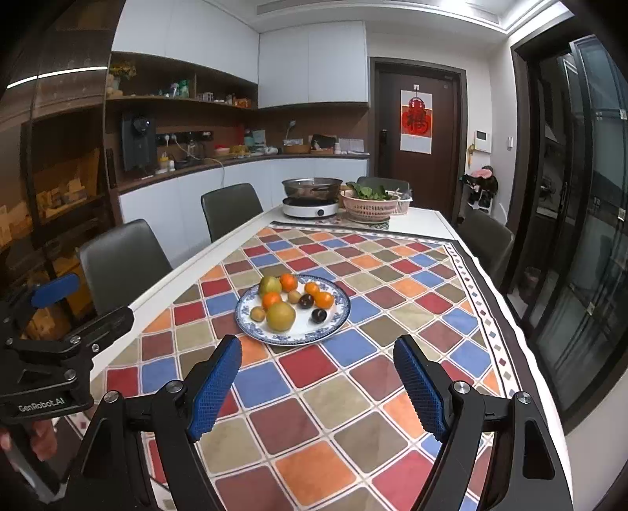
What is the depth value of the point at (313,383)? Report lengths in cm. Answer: About 31.0 cm from the camera.
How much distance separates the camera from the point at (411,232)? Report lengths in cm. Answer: I'd say 85.6 cm.
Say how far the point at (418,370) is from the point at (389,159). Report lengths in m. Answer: Close to 2.517 m.
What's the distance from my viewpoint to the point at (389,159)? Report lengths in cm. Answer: Maybe 220.7 cm.
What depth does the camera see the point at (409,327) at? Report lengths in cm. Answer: 40.8 cm from the camera.
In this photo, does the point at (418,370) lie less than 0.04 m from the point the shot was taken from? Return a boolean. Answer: False
